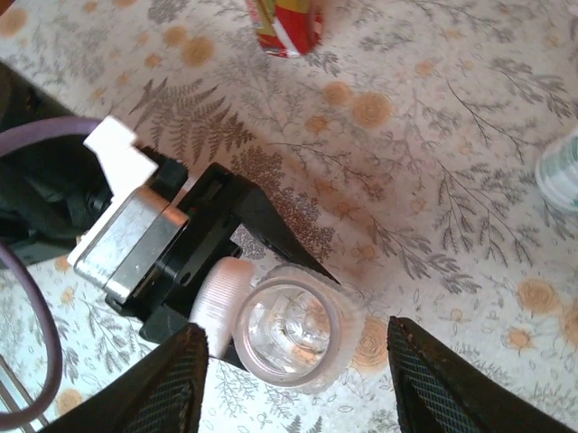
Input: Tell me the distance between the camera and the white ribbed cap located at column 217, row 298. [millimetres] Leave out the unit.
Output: 131
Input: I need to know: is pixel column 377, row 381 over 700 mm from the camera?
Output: No.
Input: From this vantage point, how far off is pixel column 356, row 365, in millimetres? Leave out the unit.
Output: 297
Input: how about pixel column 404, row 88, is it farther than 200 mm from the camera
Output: Yes.
